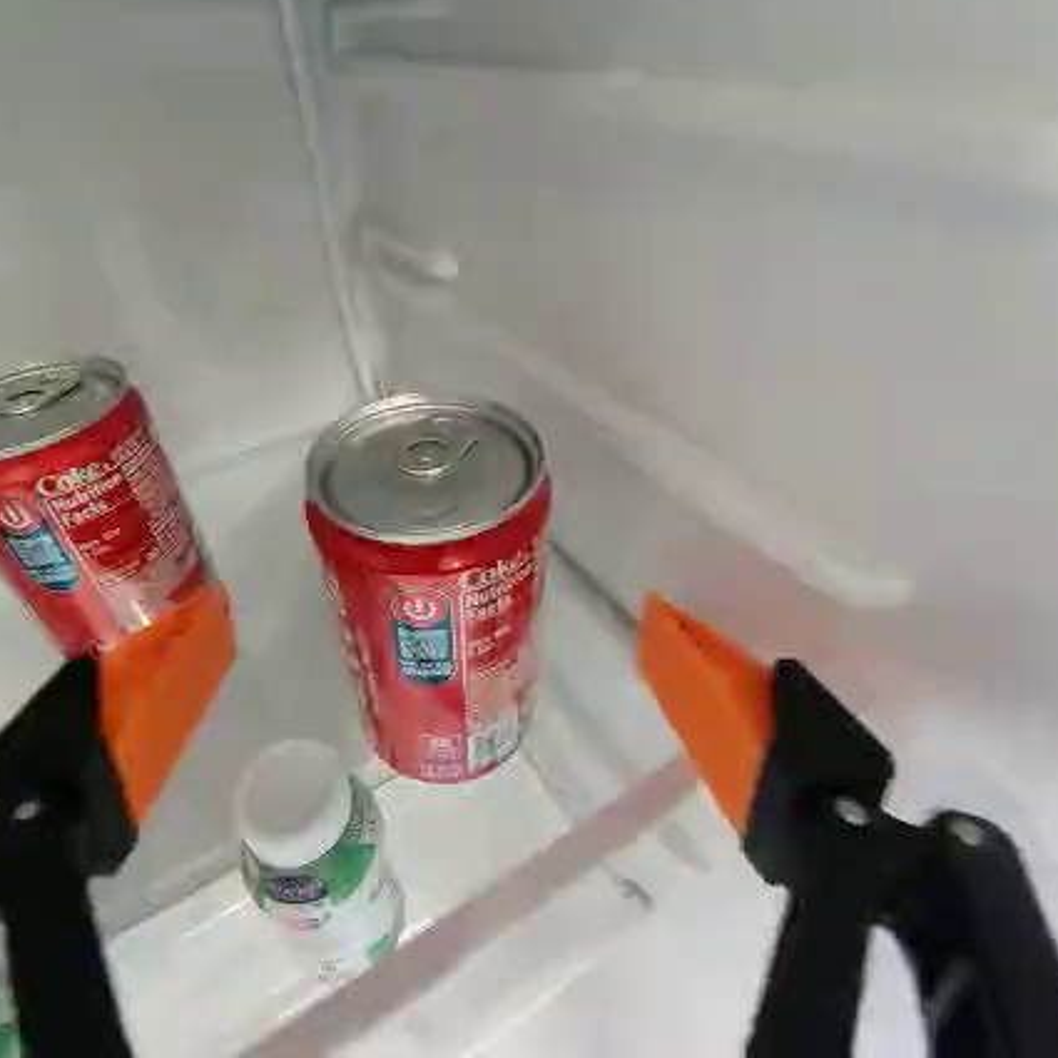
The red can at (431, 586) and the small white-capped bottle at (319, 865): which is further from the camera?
small white-capped bottle
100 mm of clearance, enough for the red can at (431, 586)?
yes
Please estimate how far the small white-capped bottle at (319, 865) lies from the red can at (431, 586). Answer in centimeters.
14.9
